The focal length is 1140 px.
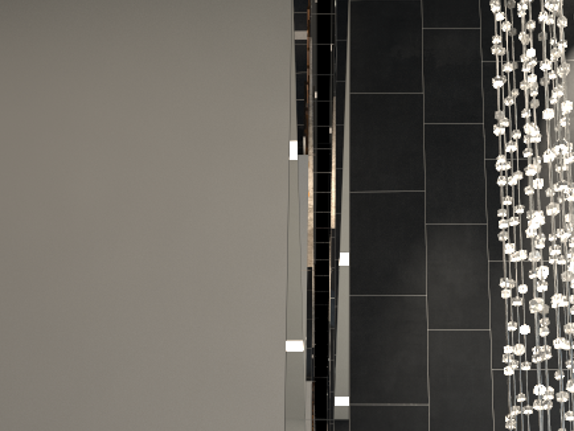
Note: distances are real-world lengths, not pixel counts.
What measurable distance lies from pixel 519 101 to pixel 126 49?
2009 mm

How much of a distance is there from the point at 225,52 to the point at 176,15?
1.13 ft

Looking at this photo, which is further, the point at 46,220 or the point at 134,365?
the point at 46,220

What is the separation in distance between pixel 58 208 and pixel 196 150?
2.43 ft

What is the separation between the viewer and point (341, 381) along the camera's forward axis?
534 centimetres

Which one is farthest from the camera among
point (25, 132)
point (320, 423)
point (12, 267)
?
point (25, 132)

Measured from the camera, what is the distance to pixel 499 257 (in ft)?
18.6

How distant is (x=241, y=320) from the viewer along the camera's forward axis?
5.52 m

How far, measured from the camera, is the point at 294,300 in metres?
5.56

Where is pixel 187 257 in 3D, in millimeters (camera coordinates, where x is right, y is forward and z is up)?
(-483, 5703, -198)

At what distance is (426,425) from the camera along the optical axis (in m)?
5.21

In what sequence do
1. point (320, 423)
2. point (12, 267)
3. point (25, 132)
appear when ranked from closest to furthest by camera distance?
point (320, 423) < point (12, 267) < point (25, 132)

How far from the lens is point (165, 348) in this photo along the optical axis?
545 centimetres

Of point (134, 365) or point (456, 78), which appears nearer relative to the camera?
point (134, 365)

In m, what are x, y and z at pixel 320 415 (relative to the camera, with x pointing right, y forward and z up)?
(0.16, 5.25, -0.89)

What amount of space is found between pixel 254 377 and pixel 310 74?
1.67 m

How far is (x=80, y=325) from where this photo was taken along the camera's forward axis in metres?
5.53

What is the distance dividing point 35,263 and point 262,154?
1249mm

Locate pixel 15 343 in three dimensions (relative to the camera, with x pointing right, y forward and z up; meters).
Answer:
(-1.30, 5.49, -0.59)

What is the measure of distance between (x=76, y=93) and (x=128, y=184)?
605 millimetres

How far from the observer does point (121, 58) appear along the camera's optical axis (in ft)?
20.7

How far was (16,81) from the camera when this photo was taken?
247 inches

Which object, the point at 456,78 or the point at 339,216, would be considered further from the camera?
the point at 456,78
